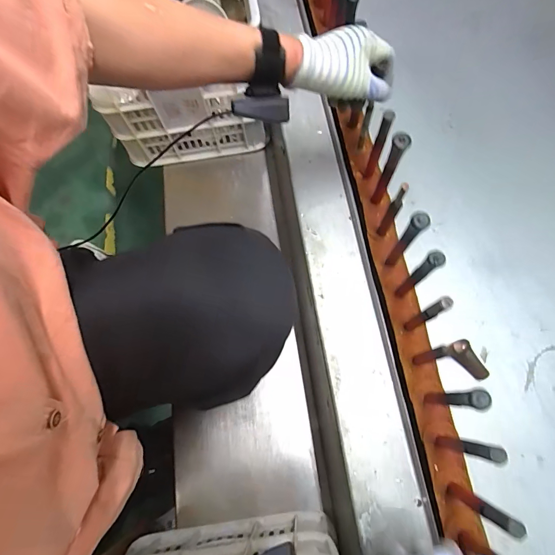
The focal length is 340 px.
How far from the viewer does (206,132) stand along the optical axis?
795 mm

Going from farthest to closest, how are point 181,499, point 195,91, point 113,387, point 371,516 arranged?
point 195,91
point 181,499
point 371,516
point 113,387

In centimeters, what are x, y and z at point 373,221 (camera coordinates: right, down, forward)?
(15.6, -9.1, 55.1)

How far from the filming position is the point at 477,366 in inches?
18.13

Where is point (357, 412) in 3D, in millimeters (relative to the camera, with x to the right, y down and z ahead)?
(110, 186, 466)

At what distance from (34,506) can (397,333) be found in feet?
1.384

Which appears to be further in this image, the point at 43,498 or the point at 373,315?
the point at 373,315

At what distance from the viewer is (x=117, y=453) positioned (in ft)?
1.293

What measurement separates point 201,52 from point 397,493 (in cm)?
56.1

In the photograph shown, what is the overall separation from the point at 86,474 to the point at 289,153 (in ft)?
1.752

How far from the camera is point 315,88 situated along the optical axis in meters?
0.416

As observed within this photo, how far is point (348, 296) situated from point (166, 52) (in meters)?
0.383

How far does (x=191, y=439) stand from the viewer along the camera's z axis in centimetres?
65.3

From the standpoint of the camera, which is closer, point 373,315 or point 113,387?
point 113,387

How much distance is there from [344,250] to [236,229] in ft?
1.109

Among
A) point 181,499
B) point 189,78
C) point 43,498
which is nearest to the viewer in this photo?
point 43,498

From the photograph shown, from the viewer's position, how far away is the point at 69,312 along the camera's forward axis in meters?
0.274

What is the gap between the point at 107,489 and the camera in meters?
0.378

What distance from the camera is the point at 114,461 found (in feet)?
1.276

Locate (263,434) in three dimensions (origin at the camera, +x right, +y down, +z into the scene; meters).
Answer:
(-0.024, 0.290, 0.630)

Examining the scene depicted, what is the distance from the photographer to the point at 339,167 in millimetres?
606

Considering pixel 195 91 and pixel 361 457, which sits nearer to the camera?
pixel 361 457

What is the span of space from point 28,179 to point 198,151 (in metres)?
0.593
